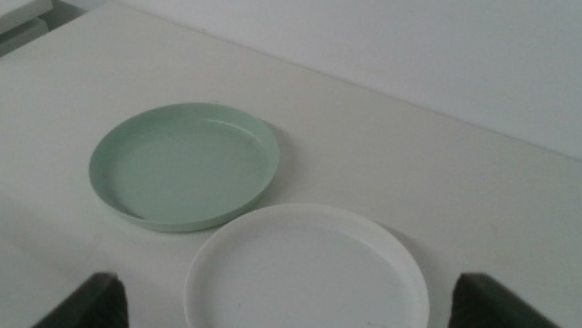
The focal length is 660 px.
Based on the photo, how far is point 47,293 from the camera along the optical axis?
21.05 inches

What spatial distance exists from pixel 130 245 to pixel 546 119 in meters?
0.42

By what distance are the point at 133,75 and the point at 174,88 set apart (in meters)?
0.06

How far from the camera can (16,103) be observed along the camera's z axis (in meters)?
0.75

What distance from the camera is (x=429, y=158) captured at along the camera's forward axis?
0.65 metres

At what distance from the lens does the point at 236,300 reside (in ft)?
1.72

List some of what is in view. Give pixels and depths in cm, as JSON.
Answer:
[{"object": "white bowl", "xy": [309, 302], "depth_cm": 52.3}]

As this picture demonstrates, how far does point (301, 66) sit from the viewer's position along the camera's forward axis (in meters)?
0.79

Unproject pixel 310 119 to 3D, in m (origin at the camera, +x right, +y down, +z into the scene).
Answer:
(0.021, -0.048, 0.704)

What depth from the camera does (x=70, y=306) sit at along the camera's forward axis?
3.87 inches

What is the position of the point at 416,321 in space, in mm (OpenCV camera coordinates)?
(92, 117, 504)

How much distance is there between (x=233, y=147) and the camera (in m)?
0.67

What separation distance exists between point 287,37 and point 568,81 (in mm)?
313

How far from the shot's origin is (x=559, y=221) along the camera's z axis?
586 mm

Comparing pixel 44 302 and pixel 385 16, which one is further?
pixel 385 16

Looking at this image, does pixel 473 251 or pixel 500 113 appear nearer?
pixel 473 251

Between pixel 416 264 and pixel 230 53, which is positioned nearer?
pixel 416 264

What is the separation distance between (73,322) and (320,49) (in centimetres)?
69.8
